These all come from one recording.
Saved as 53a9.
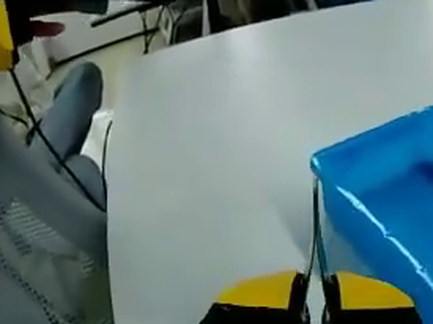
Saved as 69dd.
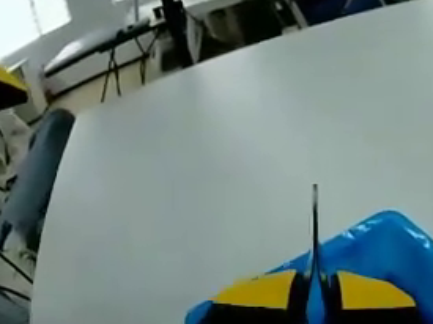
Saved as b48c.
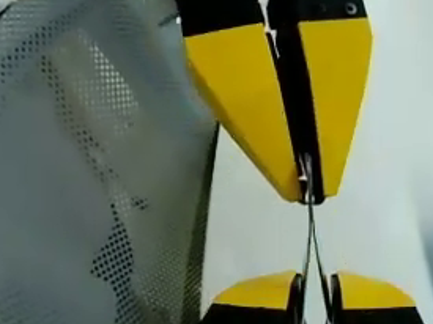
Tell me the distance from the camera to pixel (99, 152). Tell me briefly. Measured from the camera, pixel (99, 152) is 0.205 m away.
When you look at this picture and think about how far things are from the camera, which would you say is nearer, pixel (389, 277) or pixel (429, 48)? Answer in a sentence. Of the two, pixel (389, 277) and pixel (429, 48), the one nearest the camera is pixel (389, 277).
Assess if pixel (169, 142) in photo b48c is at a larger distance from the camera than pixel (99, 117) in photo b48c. Yes.
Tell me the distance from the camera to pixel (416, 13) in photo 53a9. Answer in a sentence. Along the camera's viewing axis, pixel (416, 13) in photo 53a9 is 0.591 m out.
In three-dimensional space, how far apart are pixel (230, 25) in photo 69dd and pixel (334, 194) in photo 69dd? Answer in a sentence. From pixel (230, 25) in photo 69dd to pixel (334, 194) in photo 69dd it is 2.687 m.
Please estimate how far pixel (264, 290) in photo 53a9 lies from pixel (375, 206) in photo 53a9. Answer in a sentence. The distance of pixel (264, 290) in photo 53a9 from pixel (375, 206) in photo 53a9 is about 0.165 m.
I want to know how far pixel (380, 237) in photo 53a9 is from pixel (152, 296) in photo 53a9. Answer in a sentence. A straight line from pixel (380, 237) in photo 53a9 to pixel (152, 296) in photo 53a9 would be 0.155 m long.
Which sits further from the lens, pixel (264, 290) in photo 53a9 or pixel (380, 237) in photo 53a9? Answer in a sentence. Between pixel (380, 237) in photo 53a9 and pixel (264, 290) in photo 53a9, the one lying at greater depth is pixel (380, 237) in photo 53a9.
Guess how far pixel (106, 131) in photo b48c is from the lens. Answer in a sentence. The camera is separated from pixel (106, 131) in photo b48c by 0.207 m.
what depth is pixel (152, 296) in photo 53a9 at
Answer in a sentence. From the lens, pixel (152, 296) in photo 53a9 is about 0.218 m away.
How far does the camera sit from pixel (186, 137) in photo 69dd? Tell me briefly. The camera depth at pixel (186, 137) in photo 69dd is 0.414 m.
